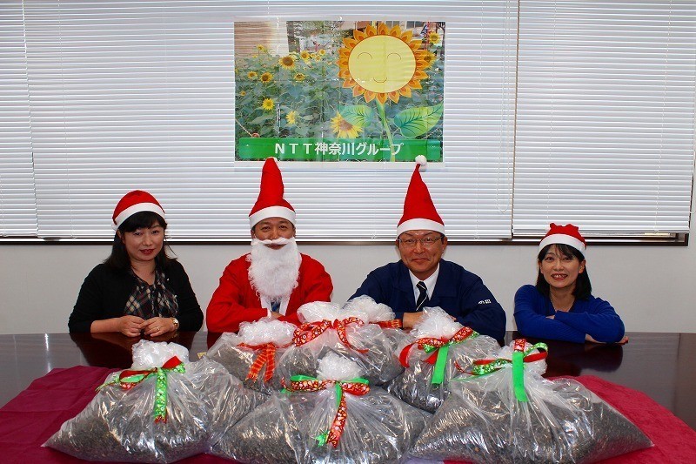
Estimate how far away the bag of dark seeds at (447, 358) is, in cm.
141.7
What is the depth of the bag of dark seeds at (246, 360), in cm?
147.8
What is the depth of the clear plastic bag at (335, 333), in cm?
144.1
